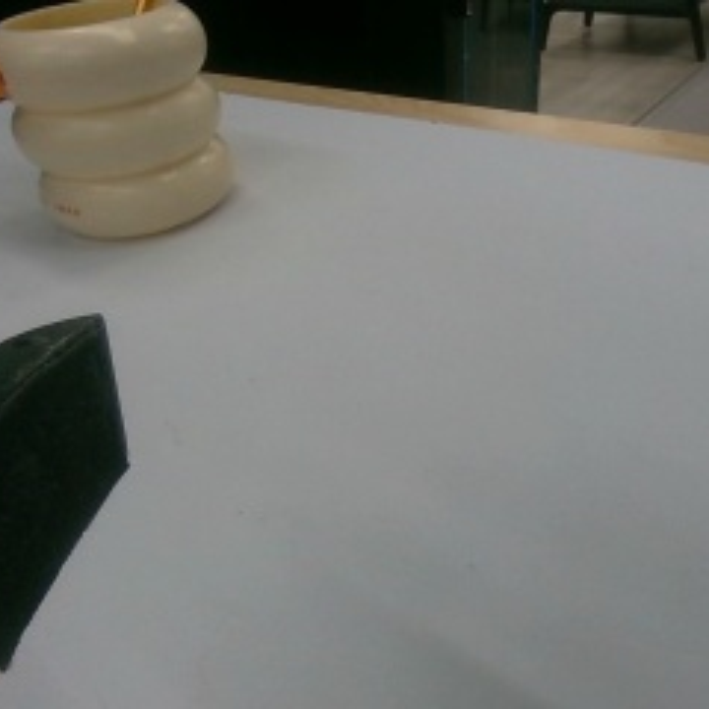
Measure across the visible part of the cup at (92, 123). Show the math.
Physical size ≈ 9.6 cm
Edges: (17, 140), (216, 96)
Size in pixels = √((216 - 17)² + (140 - 96)²) = 204 px
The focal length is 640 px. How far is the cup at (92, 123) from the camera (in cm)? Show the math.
Depth = focal length × physical size / size in pixels = 640 × 9.6 / 204 = 30.1 cm
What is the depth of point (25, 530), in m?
0.070
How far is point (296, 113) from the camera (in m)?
0.480
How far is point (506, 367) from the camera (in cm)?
22.5
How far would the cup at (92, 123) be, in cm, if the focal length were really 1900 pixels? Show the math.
Depth = focal length × physical size / size in pixels = 1900 × 9.6 / 204 = 89.4 cm
